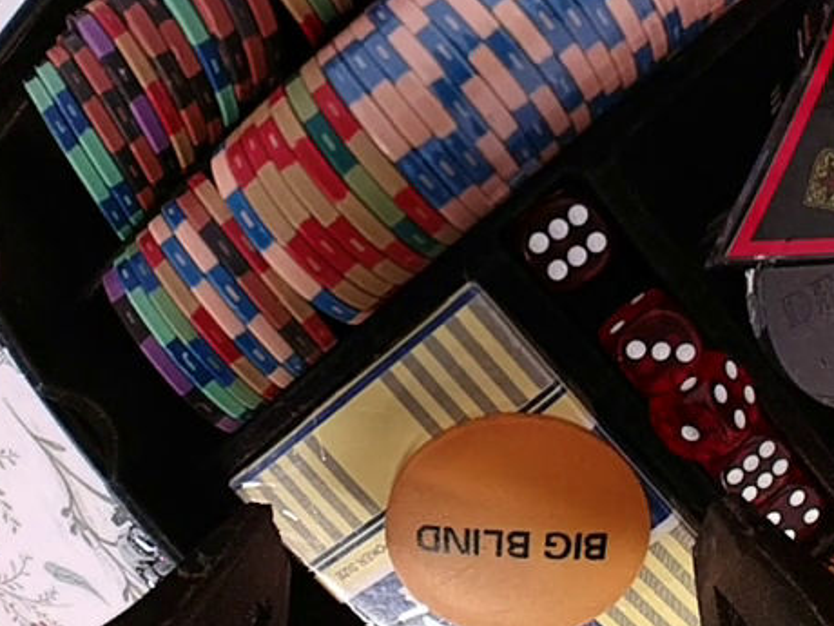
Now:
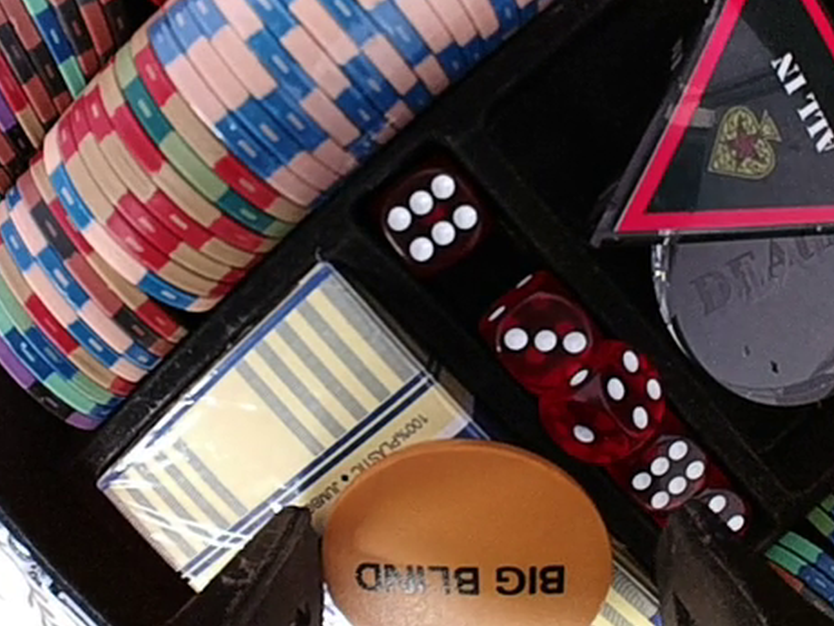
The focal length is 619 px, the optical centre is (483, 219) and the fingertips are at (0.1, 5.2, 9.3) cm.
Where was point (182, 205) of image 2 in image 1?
[362, 231]
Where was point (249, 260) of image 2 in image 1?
[408, 278]
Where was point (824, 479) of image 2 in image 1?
out of view
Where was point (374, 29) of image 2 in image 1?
[541, 81]
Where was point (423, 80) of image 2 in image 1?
[574, 124]
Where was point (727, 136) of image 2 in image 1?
[819, 175]
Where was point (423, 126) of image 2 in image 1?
[565, 161]
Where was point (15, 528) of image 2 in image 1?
[152, 526]
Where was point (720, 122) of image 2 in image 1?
[814, 162]
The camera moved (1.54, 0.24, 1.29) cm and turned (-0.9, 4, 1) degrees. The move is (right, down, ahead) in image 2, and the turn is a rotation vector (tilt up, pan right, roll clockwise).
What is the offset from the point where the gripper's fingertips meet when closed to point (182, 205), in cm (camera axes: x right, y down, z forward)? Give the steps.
Match in image 1: (362, 231)
Lens distortion: too large to triangulate
Depth by eye ≈ 7.3 cm
Right of the camera ≈ -3.9 cm
Down from the camera ≈ -0.2 cm
From the fingertips = (right, down, depth) − fingertips = (-3.9, -0.2, 7.3) − (0.1, 5.2, 9.3) = (-4.0, -5.4, -2.0) cm
Between the fingers? no
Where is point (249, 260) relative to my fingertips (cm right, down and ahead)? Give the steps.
Match in image 1: (408, 278)
Lens distortion: too large to triangulate
Depth by eye ≈ 8.7 cm
Right of the camera ≈ -3.5 cm
Down from the camera ≈ 0.6 cm
From the fingertips = (right, down, depth) − fingertips = (-3.5, 0.6, 8.7) − (0.1, 5.2, 9.3) = (-3.6, -4.6, -0.6) cm
Between the fingers? no
